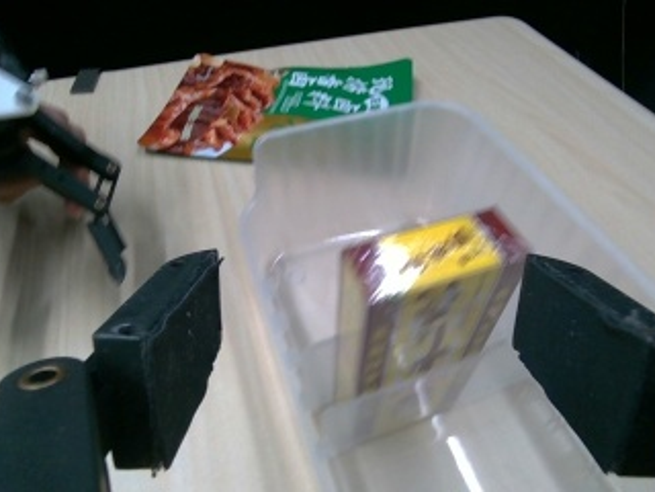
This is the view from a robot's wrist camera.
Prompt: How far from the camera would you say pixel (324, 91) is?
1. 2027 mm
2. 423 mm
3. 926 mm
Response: 2.

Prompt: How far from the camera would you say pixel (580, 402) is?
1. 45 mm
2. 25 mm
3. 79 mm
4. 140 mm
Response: 3.

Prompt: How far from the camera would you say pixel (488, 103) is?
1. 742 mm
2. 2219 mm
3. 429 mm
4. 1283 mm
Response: 3.

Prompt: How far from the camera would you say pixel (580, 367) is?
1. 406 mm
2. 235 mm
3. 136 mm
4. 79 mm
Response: 4.

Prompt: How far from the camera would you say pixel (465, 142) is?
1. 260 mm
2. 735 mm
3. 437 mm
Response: 1.

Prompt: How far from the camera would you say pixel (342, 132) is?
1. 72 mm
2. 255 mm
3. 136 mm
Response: 2.

